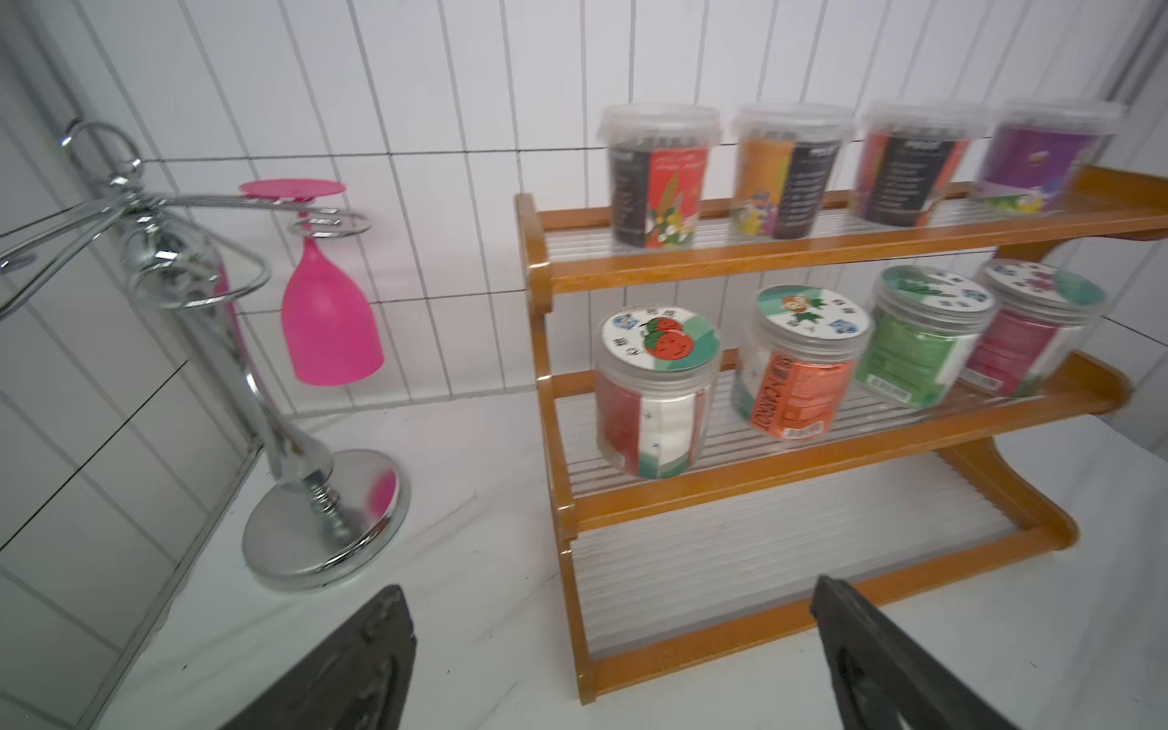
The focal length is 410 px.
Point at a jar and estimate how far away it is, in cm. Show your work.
Position in the image: (805, 328)
Opposite edges: (767, 433), (820, 289)
Size in the image = sqrt((820 - 767)**2 + (433 - 289)**2) = 153 px
Physical size ~ 10.5 cm
Distance = focal length * physical size / size in the image = 410 * 10.5 / 153 = 28.1 cm
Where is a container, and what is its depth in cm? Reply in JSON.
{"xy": [659, 138], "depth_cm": 20.5}
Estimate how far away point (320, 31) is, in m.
0.380
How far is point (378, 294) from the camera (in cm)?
52.0
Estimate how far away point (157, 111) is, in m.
0.386
